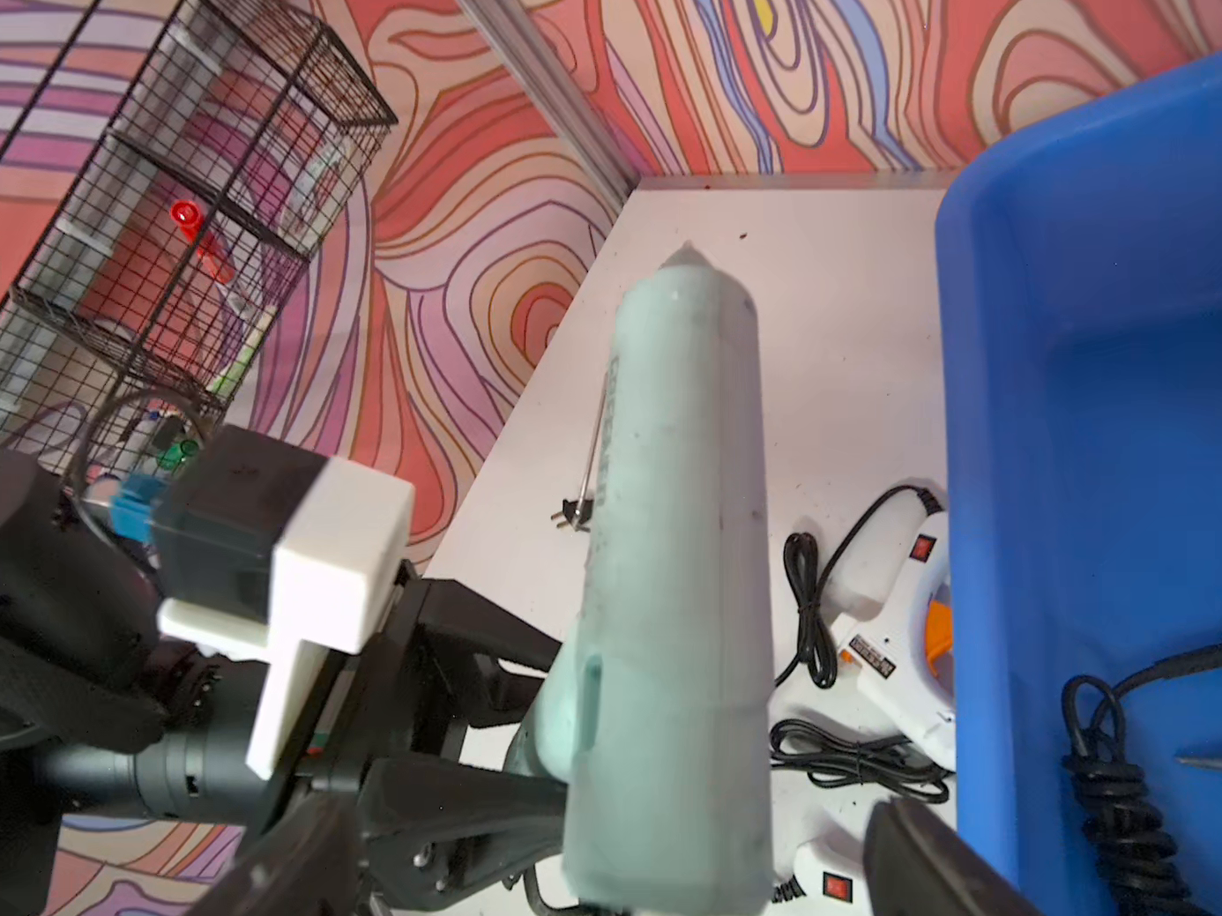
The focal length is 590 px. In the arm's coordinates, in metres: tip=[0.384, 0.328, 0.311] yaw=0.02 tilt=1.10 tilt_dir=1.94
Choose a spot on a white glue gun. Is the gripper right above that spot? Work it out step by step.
White glue gun: pixel (894, 644)
Going straight down, the gripper lands at: (940, 857)
Gap right in the image ≈ 0.003 m
Gap up in the image ≈ 0.098 m
Image right, in the arm's axes = (cos(yaw), sin(yaw)) = (cos(0.02), sin(0.02)) = (1.000, 0.020)
Image up, in the arm's axes = (-sin(yaw), cos(yaw)) = (-0.020, 1.000)
Move = gap right · image right + gap up · image up = 0.003 · (1.000, 0.020) + 0.098 · (-0.020, 1.000) = (0.001, 0.098) m
Goal = tip + move = (0.384, 0.328) + (0.001, 0.098) = (0.385, 0.426) m
Distance to move = √(0.001² + 0.098²) = 0.098 m
Lined up (within 0.02 m)? 0.098 ≥ 0.02, so no
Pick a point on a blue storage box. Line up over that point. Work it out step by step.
Blue storage box: pixel (1188, 467)
Going straight down, the gripper lands at: (940, 857)
Gap right in the image ≈ 0.158 m
Gap up in the image ≈ 0.164 m
Image right, in the arm's axes = (cos(yaw), sin(yaw)) = (cos(0.02), sin(0.02)) = (1.000, 0.020)
Image up, in the arm's axes = (-sin(yaw), cos(yaw)) = (-0.020, 1.000)
Move = gap right · image right + gap up · image up = 0.158 · (1.000, 0.020) + 0.164 · (-0.020, 1.000) = (0.155, 0.167) m
Goal = tip + move = (0.384, 0.328) + (0.155, 0.167) = (0.539, 0.495) m
Distance to move = √(0.155² + 0.167²) = 0.228 m
Already lined up (within 0.02 m)? 0.228 ≥ 0.02, so no
